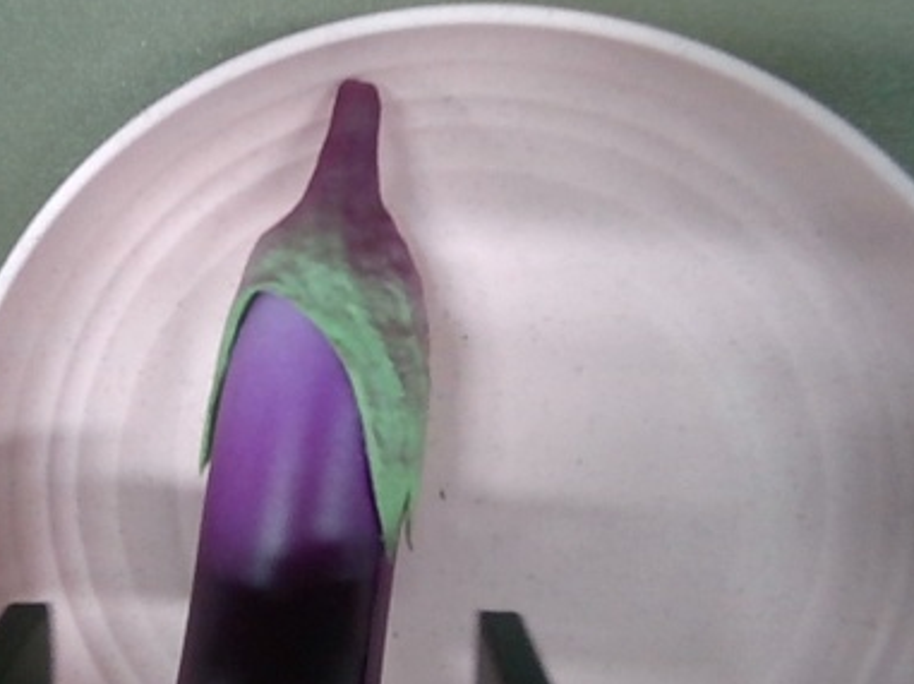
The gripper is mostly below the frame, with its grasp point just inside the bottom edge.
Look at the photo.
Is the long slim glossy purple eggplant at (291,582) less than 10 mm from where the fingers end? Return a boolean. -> false
